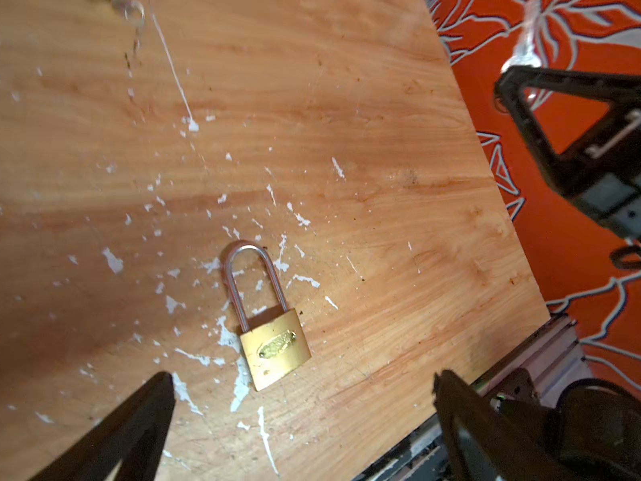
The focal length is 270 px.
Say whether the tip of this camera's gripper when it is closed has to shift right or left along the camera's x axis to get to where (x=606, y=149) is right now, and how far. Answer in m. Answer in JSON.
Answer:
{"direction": "right", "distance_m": 0.166}

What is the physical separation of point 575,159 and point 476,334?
0.971 feet

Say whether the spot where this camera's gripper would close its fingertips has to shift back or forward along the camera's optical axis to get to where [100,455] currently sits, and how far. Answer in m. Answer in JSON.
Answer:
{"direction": "back", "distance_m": 0.035}

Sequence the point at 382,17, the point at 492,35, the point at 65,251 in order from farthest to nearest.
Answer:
the point at 492,35, the point at 382,17, the point at 65,251

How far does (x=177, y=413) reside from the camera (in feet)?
0.66

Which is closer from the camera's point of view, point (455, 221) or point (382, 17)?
point (455, 221)

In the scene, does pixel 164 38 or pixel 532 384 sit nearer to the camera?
pixel 164 38

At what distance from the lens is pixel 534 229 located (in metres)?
0.58

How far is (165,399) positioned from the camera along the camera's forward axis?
8.9 centimetres

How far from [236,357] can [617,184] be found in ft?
0.88

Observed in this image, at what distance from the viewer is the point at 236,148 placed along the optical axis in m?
0.28

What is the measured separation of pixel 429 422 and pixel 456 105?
1.699 ft

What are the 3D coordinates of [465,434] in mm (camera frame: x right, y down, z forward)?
(42, 53, 84)

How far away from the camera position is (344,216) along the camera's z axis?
33.2 centimetres

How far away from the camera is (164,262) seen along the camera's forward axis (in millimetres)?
219

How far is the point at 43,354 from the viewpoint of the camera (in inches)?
6.69

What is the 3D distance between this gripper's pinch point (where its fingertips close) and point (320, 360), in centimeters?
18.6

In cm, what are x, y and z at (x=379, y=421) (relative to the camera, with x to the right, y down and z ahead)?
(5.9, 17.3, 28.9)

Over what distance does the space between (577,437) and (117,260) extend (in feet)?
1.43

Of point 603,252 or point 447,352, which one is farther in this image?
point 603,252

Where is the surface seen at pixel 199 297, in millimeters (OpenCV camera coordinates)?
(-105, 46, 227)

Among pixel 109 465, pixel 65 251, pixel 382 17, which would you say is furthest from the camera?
pixel 382 17

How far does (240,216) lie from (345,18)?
0.38m

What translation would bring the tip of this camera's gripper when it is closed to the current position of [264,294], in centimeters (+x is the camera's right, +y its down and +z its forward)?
(-4.7, 0.0, 16.2)

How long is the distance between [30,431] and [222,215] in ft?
0.61

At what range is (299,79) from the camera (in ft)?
1.14

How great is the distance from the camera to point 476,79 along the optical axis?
618 mm
